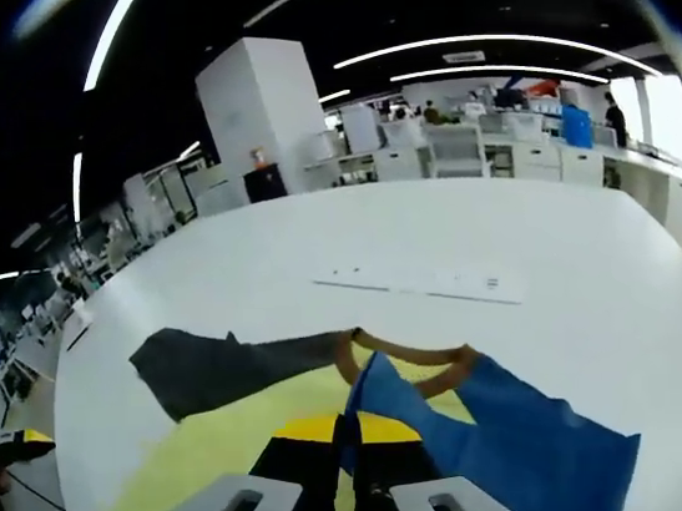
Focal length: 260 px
Which is closer to the camera if you compare the blue sleeve at pixel (513, 444) and the grey sleeve at pixel (220, 363)?
A: the grey sleeve
B: the blue sleeve

B

Which object, the flush panel at pixel (425, 281) or the point at (503, 475), has more distance to the camera?
A: the point at (503, 475)
B: the flush panel at pixel (425, 281)

B

Estimate the distance between the camera and the brown collar at pixel (413, 355).
A: 331mm
B: 229mm

B

How much distance lies between the grey sleeve at pixel (220, 363) and the brown collar at pixel (413, 355), point to point?
A: 229mm
B: 434mm

A

Need to know if the point at (228, 175) is further from the camera than the point at (379, 328).
A: Yes
B: No

A

Judging from the image, how far is the blue sleeve at pixel (513, 444) from the point at (503, 475)?
A: 45mm
B: 26mm

B

The point at (327, 343) vs the point at (493, 479): is the first one farther from the camera?
A: No
B: Yes

B

Looking at this photo, what's the depth of the point at (146, 406)?
A: 131mm
B: 237mm

B

